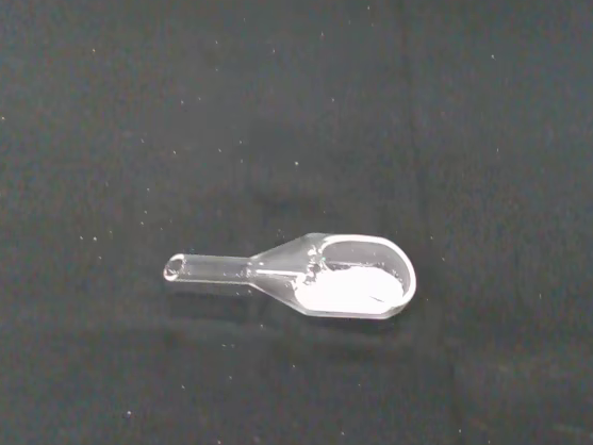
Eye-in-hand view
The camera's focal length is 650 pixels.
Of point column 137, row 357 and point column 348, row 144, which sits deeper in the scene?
point column 348, row 144
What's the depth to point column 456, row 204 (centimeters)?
32.3
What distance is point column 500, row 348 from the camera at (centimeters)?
28.1
